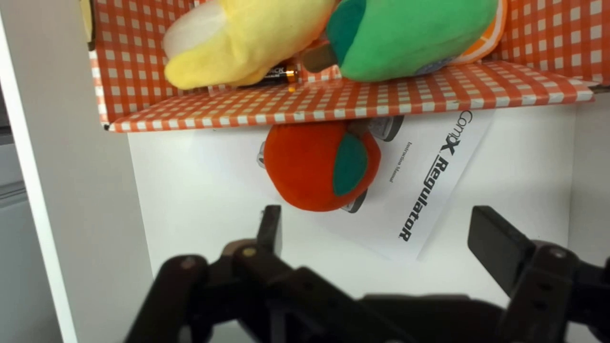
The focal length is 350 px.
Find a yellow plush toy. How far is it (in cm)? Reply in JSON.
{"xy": [234, 37], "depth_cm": 21.2}
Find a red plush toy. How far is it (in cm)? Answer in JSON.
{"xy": [322, 155], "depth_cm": 21.2}
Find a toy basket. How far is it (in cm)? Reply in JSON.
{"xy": [543, 67], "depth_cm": 19.0}
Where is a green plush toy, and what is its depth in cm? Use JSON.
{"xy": [397, 38], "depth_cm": 16.1}
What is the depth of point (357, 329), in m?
0.074
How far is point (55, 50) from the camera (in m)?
0.263
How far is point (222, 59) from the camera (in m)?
0.214
